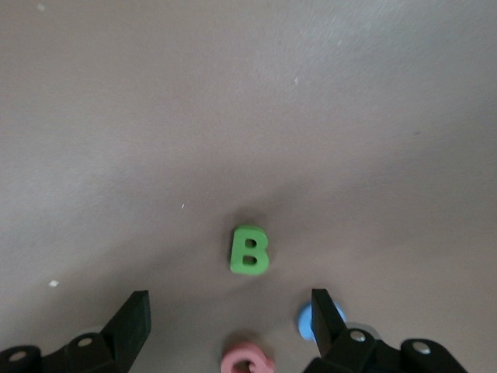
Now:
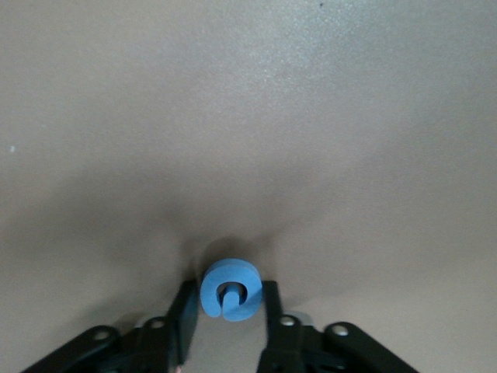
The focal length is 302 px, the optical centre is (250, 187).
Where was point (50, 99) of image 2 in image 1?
[215, 175]
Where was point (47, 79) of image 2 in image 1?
[217, 162]
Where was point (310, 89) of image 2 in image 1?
[399, 188]
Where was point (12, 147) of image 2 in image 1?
[183, 204]
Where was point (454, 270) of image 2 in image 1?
[485, 325]
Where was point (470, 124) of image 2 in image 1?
out of view
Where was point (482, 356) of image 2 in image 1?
out of view
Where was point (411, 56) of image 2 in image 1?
[475, 172]
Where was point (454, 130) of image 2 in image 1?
out of view
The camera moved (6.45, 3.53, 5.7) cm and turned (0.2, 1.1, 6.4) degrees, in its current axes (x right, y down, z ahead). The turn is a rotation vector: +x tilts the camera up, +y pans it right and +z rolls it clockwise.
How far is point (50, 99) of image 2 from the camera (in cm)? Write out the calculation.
Match in image 1: (215, 175)
Lens distortion: small
Without the rotation = (215, 175) rotated by (-0.2, -1.1, -6.4) degrees = (208, 180)
Parallax in x = 208 - 50 = 158 px
Pixels from centre = 208 - 250 = -42 px
Depth = (focal length * move right - pixels from centre * move ahead) / parallax = (302 * 6.45 - (-42) * 5.7) / 158 = (1947.9 - (-239.4)) / 158 = 2187.3 / 158 = 13.8 cm
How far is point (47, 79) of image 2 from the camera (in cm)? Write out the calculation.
Match in image 1: (217, 162)
Lens distortion: small
Without the rotation = (217, 162) rotated by (-0.2, -1.1, -6.4) degrees = (209, 167)
Parallax in x = 209 - 47 = 162 px
Pixels from centre = 209 - 250 = -41 px
Depth = (focal length * move right - pixels from centre * move ahead) / parallax = (302 * 6.45 - (-41) * 5.7) / 162 = (1947.9 - (-233.7)) / 162 = 2181.6 / 162 = 13.5 cm
